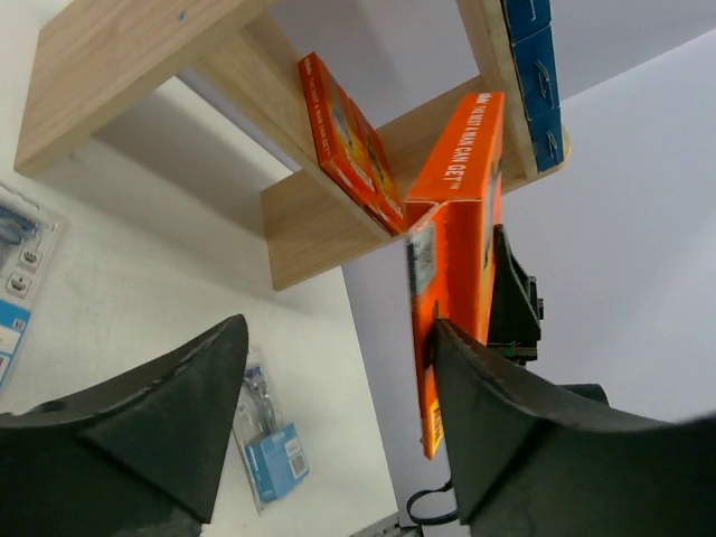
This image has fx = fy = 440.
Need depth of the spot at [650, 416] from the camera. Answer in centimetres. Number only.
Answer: 72.9
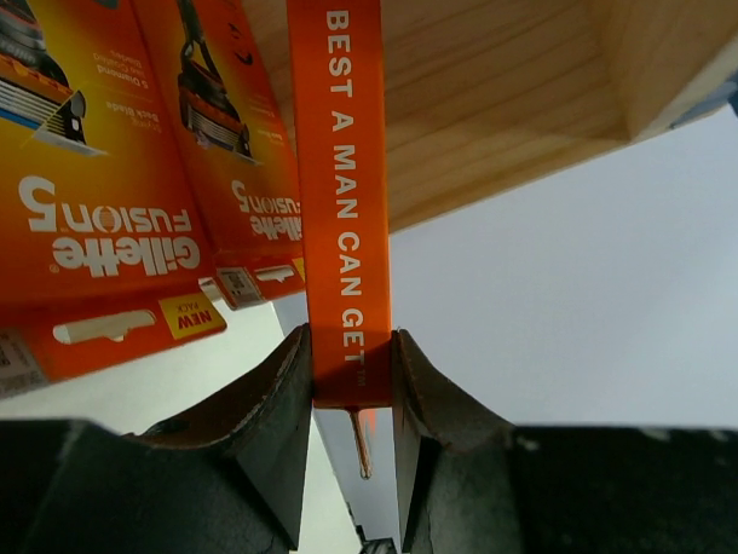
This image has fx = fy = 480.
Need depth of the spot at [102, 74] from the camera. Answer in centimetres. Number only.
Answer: 17.3
